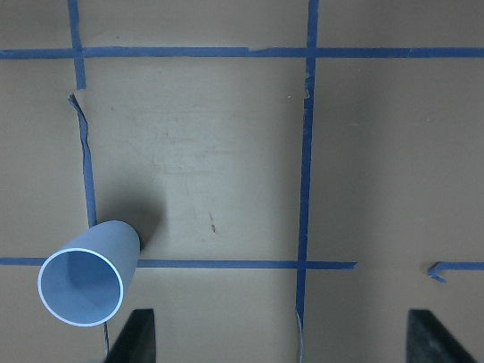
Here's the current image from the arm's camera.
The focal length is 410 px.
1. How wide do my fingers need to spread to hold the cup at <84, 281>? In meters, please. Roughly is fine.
Best guess: 0.08 meters.
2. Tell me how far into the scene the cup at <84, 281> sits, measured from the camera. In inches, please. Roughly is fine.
Looks like 17 inches.
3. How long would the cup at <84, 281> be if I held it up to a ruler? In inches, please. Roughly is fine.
Probably 4 inches.
